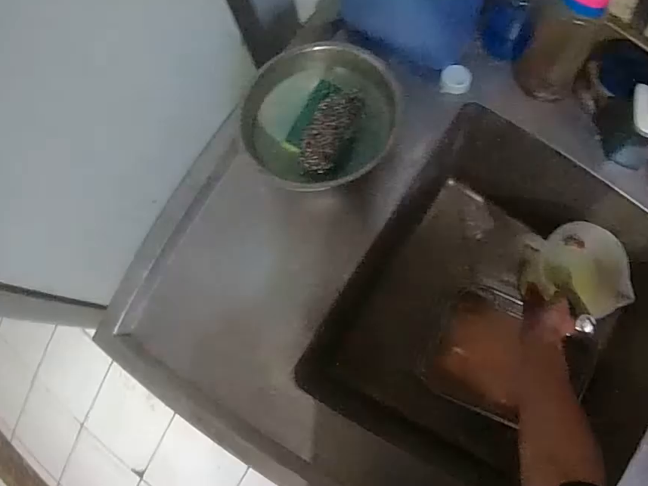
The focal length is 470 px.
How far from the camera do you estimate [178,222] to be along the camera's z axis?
604 millimetres

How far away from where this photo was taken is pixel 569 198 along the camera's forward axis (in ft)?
2.137

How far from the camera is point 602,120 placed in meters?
0.553

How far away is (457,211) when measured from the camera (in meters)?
0.878

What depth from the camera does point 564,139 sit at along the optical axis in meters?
0.586

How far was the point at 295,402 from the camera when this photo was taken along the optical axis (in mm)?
546

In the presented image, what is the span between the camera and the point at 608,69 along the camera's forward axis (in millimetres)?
506

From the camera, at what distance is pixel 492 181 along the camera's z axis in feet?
2.468

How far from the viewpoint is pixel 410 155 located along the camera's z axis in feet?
1.946
